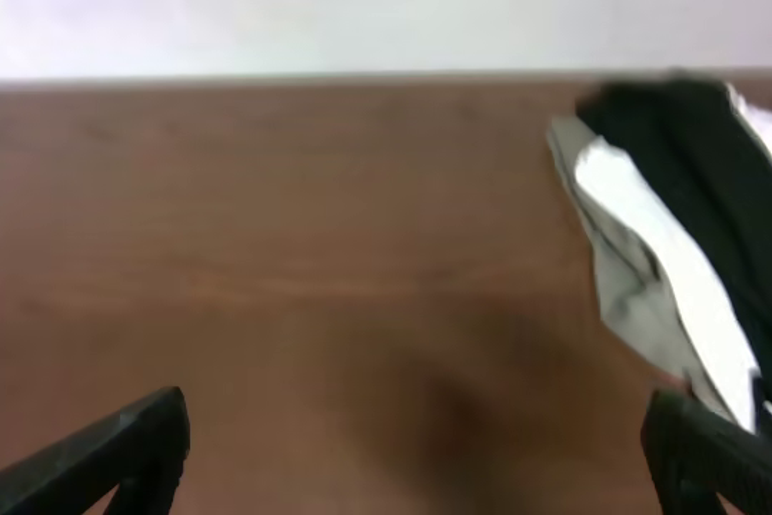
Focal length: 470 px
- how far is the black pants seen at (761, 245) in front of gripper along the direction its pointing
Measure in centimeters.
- 26 centimeters
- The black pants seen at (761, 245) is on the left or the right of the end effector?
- Right
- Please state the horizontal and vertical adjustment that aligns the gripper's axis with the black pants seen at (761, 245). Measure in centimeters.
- Right 27 centimeters / down 7 centimeters
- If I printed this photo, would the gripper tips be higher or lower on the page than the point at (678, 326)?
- Lower
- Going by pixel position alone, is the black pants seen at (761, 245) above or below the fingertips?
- Above
